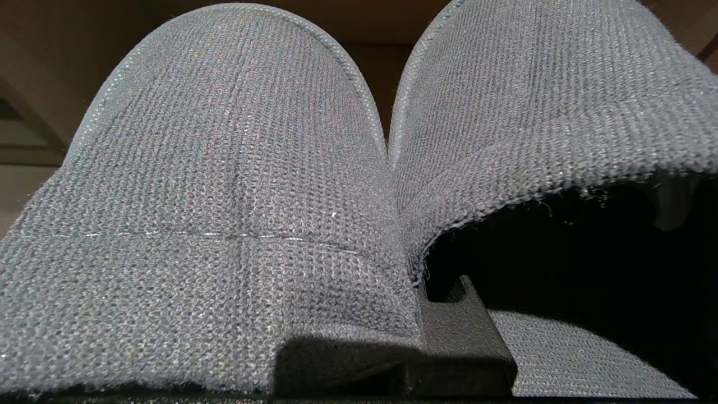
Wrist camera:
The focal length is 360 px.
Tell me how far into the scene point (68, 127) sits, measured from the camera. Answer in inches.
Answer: 30.7 in
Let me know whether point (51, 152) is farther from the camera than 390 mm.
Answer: yep
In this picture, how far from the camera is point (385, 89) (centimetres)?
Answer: 98.8 cm
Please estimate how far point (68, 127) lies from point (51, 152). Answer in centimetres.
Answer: 11.3 cm
